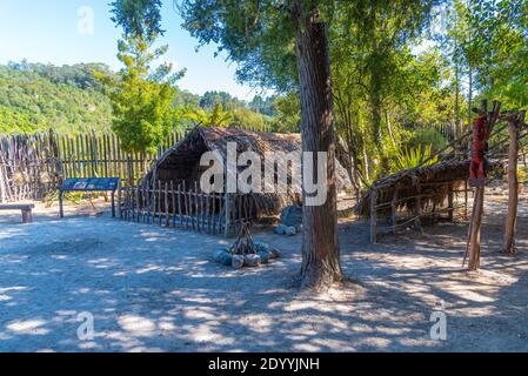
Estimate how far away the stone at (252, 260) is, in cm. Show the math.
Opposite edges: (243, 260), (261, 260)
Physical span ≈ 28.7 cm
Apparent span = 261 − 243 = 18 px
Focal length ≈ 430 px
Depth = focal length × physical span / apparent span = 430 × 28.7 / 18 = 685.6 cm
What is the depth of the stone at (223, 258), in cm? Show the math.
Opposite edges: (213, 257), (232, 257)
Physical span ≈ 30.7 cm
Apparent span = 232 − 213 = 19 px
Depth = focal length × physical span / apparent span = 430 × 30.7 / 19 = 694.8 cm
